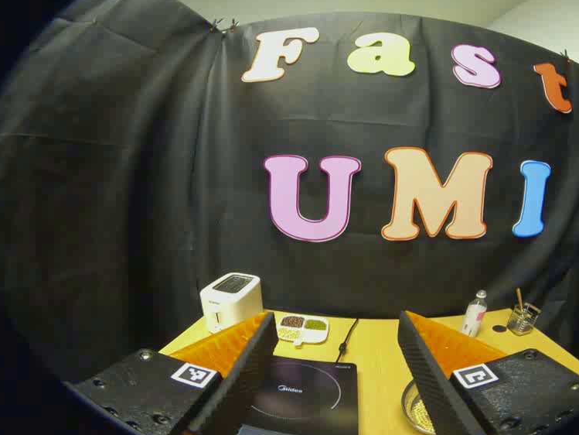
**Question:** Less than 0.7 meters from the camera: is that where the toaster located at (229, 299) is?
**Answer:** Yes.

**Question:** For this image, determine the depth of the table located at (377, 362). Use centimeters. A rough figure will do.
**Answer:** Around 49 centimeters.

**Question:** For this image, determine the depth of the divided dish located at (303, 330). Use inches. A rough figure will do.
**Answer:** Around 25 inches.

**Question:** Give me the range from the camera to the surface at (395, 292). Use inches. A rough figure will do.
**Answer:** Around 27 inches.

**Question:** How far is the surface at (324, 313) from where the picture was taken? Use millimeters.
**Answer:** Around 750 millimeters.

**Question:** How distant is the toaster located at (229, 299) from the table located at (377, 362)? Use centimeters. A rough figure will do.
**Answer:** Around 41 centimeters.

